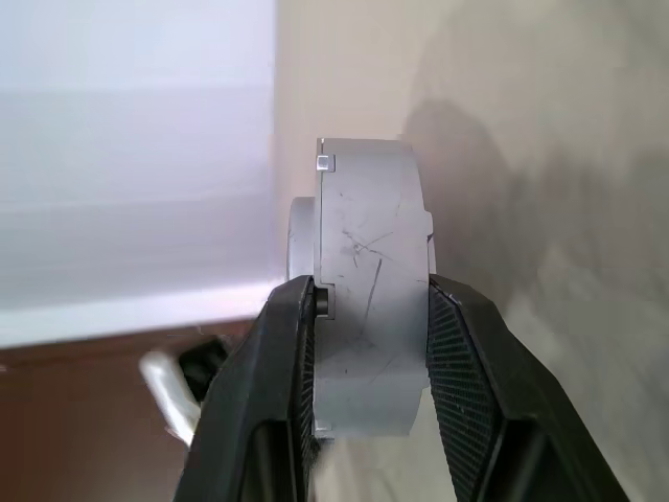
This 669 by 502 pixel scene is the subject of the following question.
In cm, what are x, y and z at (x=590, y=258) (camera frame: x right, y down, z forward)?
(5.8, 0.1, 9.0)

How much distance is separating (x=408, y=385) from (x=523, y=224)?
5.2 centimetres

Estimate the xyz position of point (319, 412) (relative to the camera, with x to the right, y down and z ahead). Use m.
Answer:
(-0.002, 0.038, 0.098)

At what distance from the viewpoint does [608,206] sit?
0.09m

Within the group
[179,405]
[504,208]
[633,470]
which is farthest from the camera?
[179,405]

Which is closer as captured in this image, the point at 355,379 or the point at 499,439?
the point at 499,439

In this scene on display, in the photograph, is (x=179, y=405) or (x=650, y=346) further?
(x=179, y=405)

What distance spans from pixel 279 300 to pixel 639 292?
0.07 meters

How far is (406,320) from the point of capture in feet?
0.29

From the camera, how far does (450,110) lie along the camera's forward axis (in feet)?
0.46

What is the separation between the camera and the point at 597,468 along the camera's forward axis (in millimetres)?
56

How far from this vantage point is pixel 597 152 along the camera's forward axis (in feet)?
0.28

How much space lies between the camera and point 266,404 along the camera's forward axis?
61mm

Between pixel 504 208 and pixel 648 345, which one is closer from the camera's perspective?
pixel 648 345

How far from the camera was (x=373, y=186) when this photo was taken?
0.10m

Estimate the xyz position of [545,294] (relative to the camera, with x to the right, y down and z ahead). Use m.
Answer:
(0.055, 0.010, 0.103)

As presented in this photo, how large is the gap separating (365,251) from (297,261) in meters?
0.02

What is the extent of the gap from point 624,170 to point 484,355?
4.9cm

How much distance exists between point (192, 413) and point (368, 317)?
7.04 inches

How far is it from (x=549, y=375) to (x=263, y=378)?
4.5cm

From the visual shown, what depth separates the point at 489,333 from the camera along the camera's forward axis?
71 millimetres

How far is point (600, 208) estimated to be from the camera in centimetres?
8.7

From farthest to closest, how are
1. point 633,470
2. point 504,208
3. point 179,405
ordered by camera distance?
1. point 179,405
2. point 504,208
3. point 633,470
